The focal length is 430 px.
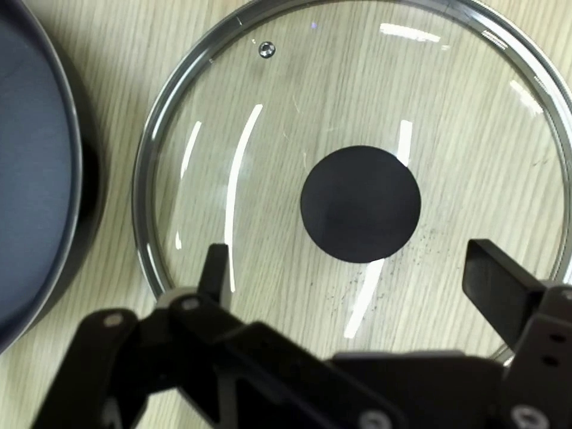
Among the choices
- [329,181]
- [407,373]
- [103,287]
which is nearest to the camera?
[407,373]

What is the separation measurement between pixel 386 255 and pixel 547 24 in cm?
18.1

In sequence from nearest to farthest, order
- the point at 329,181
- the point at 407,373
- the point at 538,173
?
the point at 407,373
the point at 329,181
the point at 538,173

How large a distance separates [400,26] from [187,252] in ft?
0.655

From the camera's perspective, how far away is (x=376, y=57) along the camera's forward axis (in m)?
0.276

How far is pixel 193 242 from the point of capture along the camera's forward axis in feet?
0.950

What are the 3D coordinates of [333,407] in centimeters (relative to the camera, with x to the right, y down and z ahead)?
(0.8, 3.2, 7.3)

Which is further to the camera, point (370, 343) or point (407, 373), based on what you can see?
point (370, 343)

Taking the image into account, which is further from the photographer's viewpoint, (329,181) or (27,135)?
(27,135)

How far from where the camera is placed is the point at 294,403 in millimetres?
76

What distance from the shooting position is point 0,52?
28.8 centimetres

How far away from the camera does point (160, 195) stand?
0.951 feet

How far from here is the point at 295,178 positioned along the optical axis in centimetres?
28.3

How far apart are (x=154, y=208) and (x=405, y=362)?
0.230m

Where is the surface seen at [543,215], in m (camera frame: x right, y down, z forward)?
(0.157, 0.000, 0.273)

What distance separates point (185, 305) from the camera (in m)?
0.111

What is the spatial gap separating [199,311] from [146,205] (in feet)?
0.644

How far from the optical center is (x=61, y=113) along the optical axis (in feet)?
0.943

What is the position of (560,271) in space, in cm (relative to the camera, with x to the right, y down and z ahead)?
(16.6, 3.5, 27.2)

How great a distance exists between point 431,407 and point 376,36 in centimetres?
24.6

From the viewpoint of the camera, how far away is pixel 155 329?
0.109 metres

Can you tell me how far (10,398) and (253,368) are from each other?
30.8 cm
